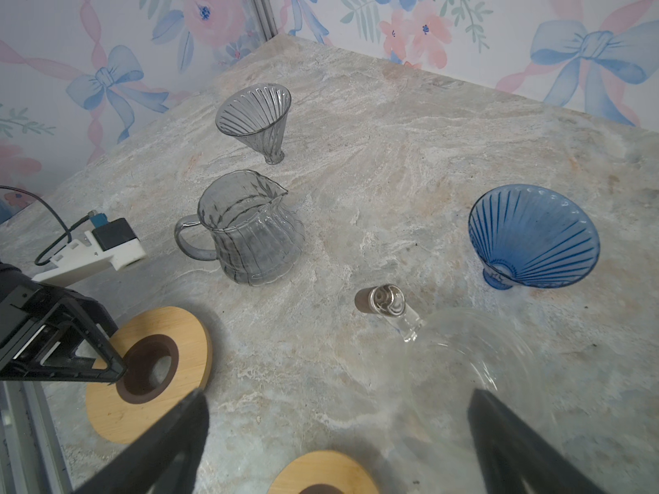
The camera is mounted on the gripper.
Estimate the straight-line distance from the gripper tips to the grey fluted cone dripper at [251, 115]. 0.420 metres
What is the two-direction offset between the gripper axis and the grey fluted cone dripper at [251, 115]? left 0.126 metres and up 0.064 metres
